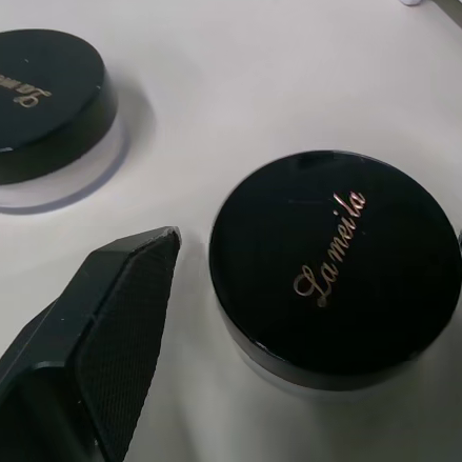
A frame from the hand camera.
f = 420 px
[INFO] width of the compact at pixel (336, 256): 5 centimetres.
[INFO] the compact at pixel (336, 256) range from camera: 8 centimetres.
